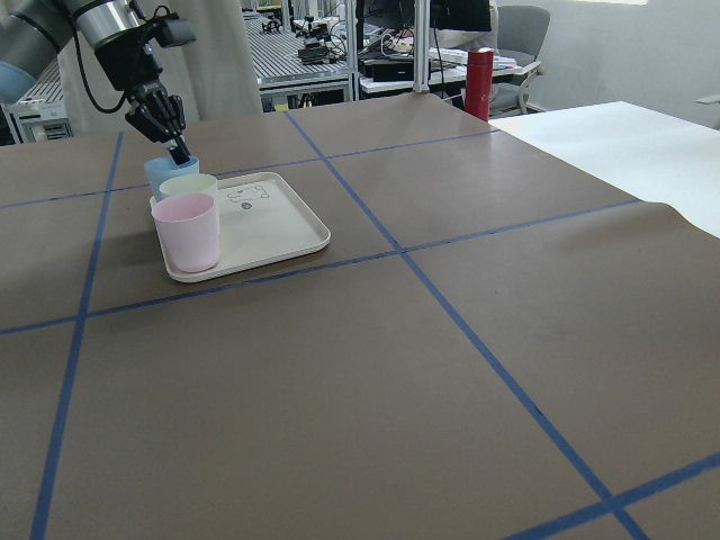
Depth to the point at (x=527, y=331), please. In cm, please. 54.3 cm.
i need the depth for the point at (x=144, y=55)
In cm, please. 68.0 cm, roughly.
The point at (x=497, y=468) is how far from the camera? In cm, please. The depth is 40.2 cm.
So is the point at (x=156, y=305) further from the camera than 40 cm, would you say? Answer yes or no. Yes.
